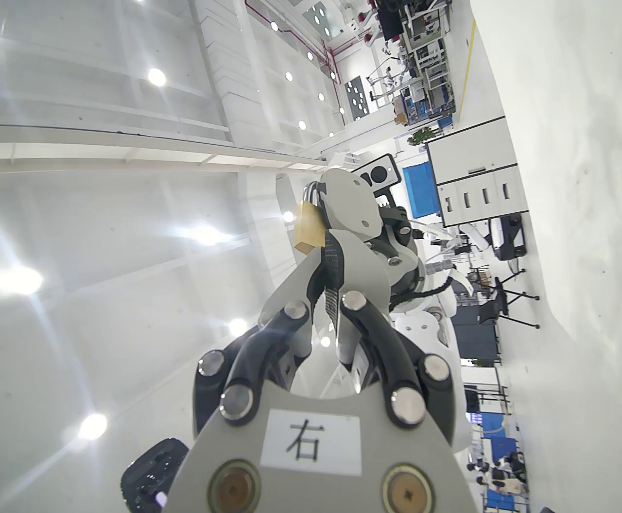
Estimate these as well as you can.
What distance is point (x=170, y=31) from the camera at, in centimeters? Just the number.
323.8

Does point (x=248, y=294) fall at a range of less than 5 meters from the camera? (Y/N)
Y

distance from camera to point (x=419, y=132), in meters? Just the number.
5.060

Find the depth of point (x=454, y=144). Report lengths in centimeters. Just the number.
169.0

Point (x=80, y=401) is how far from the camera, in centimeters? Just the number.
205.1

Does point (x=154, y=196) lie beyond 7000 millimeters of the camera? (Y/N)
N

